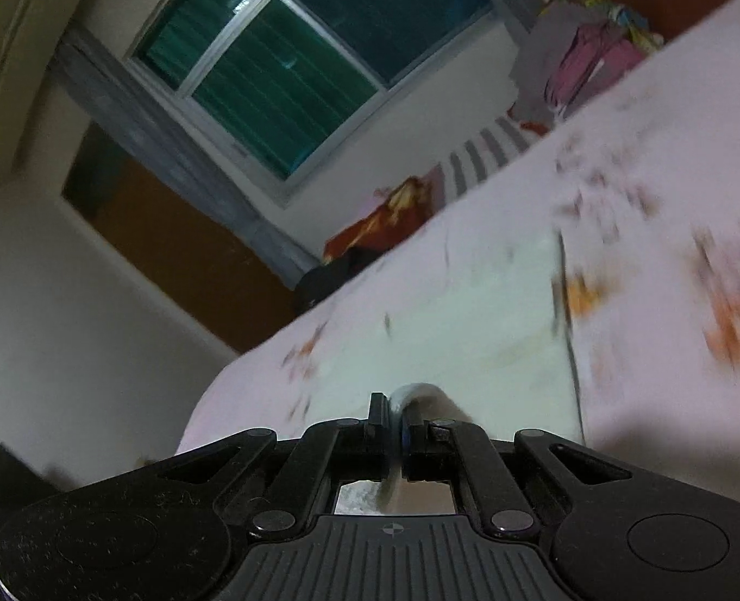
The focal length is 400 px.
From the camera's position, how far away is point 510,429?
0.32m

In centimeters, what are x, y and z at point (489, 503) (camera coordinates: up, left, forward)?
(-3.4, -2.0, 6.0)

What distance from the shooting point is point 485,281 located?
1.633 feet

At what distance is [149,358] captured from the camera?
8.221ft

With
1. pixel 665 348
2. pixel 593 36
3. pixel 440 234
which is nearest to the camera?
pixel 665 348

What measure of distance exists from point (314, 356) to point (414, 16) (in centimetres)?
182.1

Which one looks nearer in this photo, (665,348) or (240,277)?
(665,348)

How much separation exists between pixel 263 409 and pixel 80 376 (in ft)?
7.10

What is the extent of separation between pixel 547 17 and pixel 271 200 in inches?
68.55

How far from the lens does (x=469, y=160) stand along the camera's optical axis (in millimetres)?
1686

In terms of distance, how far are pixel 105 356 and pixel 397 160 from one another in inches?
87.50

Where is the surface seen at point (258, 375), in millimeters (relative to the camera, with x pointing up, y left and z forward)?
(-170, 255, 894)

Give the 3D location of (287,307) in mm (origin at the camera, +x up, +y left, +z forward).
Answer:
(-45, 538, 2602)

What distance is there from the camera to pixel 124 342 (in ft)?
7.92

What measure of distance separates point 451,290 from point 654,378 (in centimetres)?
32.8

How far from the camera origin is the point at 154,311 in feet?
8.79

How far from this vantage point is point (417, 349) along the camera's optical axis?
51.1 cm

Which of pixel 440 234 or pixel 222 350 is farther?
pixel 222 350

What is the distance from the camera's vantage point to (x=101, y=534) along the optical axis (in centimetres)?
4.5

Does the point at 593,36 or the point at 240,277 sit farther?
the point at 240,277

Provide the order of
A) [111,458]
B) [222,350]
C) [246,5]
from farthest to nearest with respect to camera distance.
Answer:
[222,350], [111,458], [246,5]

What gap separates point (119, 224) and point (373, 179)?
5.892 feet

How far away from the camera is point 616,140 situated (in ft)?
1.51
